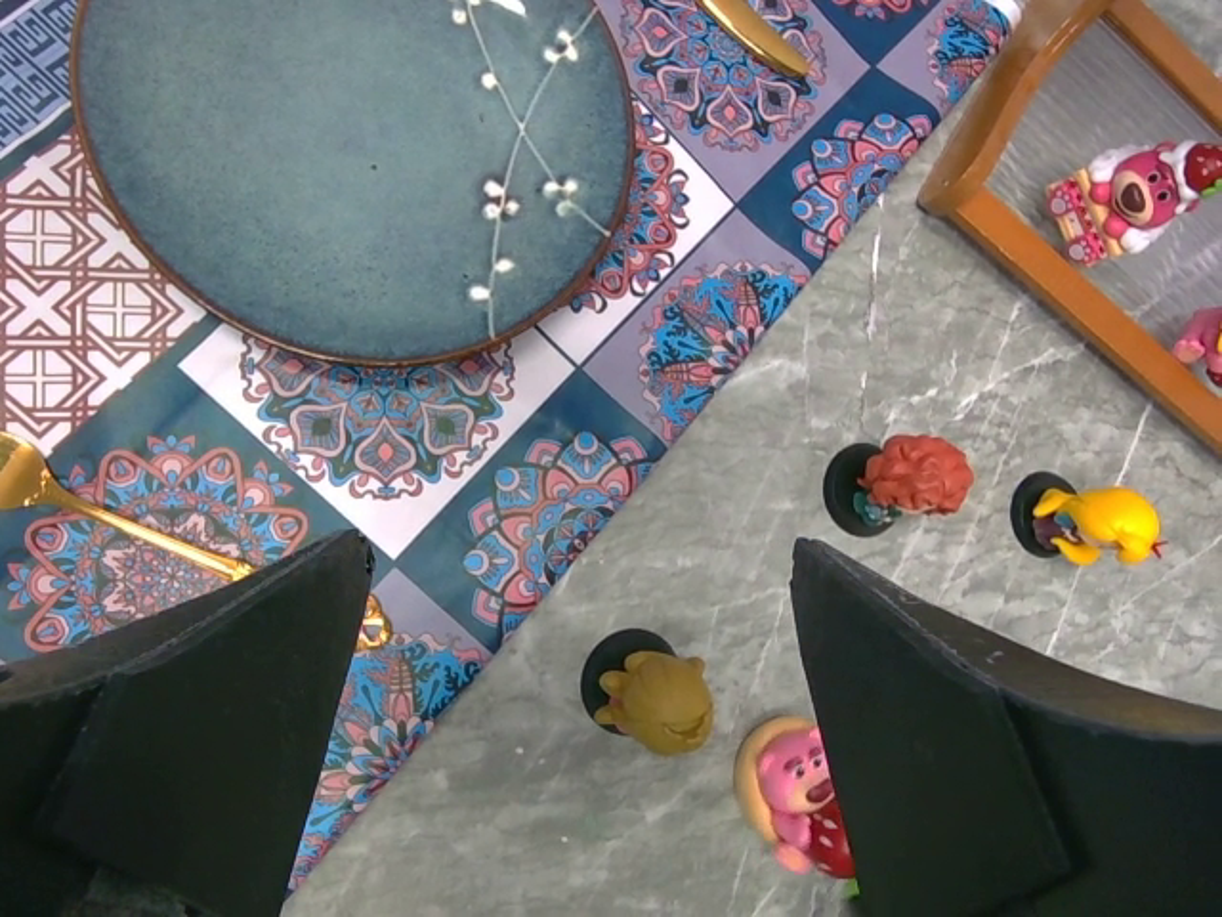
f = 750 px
The red-haired toy seen at (919, 476) — depth (meters)? Number only.

0.324

Distance between the red-haired toy seen at (919, 476) and the strawberry-cake toy seen at (1117, 201) please
(in meters) Number only.

0.181

The red-haired toy seen at (919, 476): how wide (meters)? Number only.

0.033

Actual length of the red-haired toy seen at (919, 476), please. (in meters) Number only.

0.068

Which of the blue plate and the strawberry-cake toy seen at (1117, 201) is at the front, depth-wise?

blue plate

